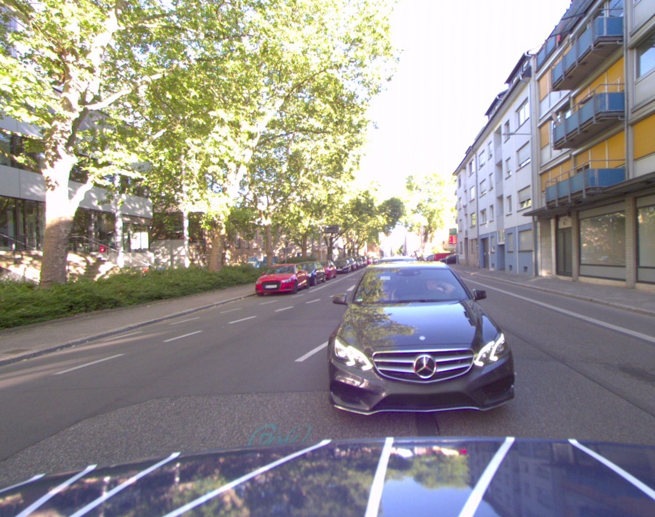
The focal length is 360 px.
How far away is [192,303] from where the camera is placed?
599 inches

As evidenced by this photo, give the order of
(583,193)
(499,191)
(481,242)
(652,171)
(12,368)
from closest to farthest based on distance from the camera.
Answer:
(12,368)
(652,171)
(583,193)
(499,191)
(481,242)

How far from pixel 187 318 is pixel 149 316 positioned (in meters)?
1.03

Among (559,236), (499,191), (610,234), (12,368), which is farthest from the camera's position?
(499,191)

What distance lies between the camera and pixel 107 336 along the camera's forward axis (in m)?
9.59

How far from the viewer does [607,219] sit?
1413 centimetres

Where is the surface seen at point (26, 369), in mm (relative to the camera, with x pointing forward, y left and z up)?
(7308, 5095, -1950)

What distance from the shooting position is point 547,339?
6.30m

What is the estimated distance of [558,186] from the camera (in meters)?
13.9

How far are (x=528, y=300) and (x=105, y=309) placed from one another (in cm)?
1383

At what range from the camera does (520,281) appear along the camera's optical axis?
60.2ft

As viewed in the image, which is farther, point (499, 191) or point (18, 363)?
point (499, 191)

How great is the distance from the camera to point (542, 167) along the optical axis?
733 inches

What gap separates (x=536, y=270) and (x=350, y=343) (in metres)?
20.3

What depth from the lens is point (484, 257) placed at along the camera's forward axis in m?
33.7

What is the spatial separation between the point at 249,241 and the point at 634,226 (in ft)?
187

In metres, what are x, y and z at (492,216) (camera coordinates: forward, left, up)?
(29.67, -14.95, 3.80)

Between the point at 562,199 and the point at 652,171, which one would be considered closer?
the point at 652,171

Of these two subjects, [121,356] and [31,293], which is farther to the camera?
[31,293]

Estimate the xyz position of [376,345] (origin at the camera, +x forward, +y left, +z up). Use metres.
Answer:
(3.38, -0.50, -0.83)

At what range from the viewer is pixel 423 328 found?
3718 millimetres

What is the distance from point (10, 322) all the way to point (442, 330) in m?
10.3

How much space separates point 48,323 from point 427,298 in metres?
9.95
